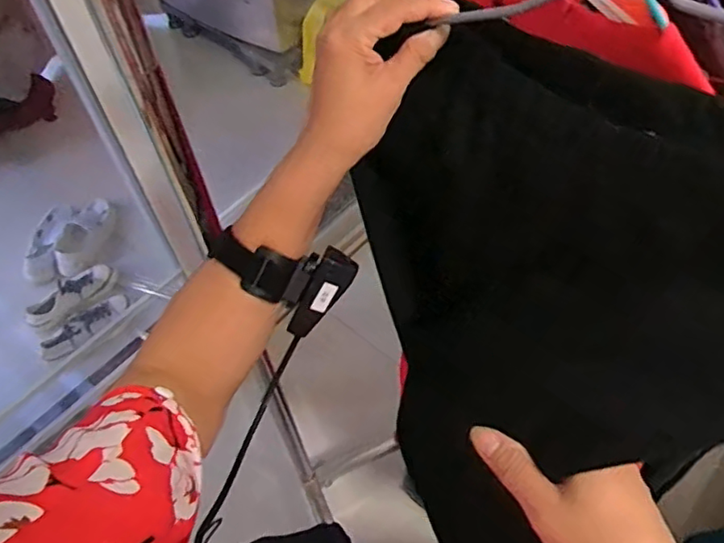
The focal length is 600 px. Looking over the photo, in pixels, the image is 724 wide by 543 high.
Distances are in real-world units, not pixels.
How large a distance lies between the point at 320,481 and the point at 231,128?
3.126 feet

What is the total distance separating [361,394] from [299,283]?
925mm

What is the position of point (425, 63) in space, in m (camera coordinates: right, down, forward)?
(0.043, -0.140, 0.404)

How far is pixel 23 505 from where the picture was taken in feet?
0.836

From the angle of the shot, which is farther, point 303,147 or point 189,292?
point 189,292

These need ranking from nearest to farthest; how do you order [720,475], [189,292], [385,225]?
1. [189,292]
2. [385,225]
3. [720,475]

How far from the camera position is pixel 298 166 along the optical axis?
15.66 inches

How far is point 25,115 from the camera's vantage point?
6.687 feet

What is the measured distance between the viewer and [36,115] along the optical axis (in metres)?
2.018

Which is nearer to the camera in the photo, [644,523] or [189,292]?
[644,523]

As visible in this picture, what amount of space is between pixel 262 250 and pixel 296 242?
0.079ft

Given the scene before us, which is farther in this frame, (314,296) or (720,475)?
(720,475)

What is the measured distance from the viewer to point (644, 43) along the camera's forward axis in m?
0.399

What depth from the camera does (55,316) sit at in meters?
1.506

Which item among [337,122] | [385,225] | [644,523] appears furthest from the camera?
[385,225]

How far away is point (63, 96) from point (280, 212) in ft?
6.303

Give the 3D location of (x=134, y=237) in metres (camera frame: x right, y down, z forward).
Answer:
(-0.612, -0.092, 1.616)

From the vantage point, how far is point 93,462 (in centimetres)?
30.3

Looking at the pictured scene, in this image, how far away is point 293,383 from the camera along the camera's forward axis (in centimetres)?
131.7

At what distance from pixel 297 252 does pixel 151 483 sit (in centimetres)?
18.2

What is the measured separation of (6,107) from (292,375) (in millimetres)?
1487

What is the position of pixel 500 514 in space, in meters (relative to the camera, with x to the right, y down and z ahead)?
(0.113, 0.199, 0.492)

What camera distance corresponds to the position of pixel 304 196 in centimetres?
40.5
